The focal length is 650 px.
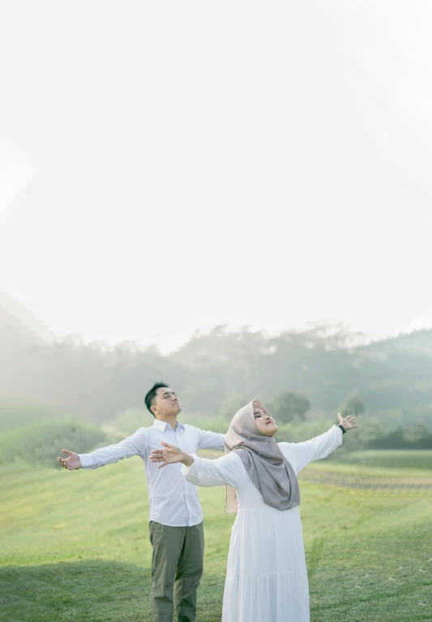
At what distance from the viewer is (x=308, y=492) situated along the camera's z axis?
8281mm

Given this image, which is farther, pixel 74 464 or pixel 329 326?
pixel 329 326

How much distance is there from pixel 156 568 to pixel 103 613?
1.85 m

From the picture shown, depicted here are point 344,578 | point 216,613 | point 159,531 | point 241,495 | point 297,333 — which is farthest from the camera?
point 297,333

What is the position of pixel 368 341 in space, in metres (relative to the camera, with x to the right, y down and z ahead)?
(2.50, 0.50, 10.60)

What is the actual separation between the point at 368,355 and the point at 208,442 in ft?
24.4

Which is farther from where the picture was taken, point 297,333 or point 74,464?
point 297,333

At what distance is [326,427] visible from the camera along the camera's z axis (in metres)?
9.88

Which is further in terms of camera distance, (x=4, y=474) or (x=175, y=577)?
(x=4, y=474)

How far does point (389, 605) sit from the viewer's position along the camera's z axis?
456cm

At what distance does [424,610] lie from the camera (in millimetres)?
4391

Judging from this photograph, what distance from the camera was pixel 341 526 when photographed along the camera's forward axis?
744 cm

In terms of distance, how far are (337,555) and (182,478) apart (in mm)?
3690

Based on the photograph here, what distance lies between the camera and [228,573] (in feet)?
8.73

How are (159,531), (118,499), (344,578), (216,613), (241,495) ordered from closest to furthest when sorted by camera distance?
1. (241,495)
2. (159,531)
3. (216,613)
4. (344,578)
5. (118,499)

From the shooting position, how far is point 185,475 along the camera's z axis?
248 cm

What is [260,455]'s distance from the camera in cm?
266

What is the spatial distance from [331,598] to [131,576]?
1983 millimetres

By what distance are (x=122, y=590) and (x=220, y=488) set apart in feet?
9.62

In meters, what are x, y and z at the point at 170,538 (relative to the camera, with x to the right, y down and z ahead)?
(-0.22, 1.11, 3.17)

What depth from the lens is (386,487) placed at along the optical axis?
337 inches

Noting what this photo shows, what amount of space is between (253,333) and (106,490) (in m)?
3.50

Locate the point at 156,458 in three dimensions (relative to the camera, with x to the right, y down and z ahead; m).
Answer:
(-0.22, 0.54, 2.38)
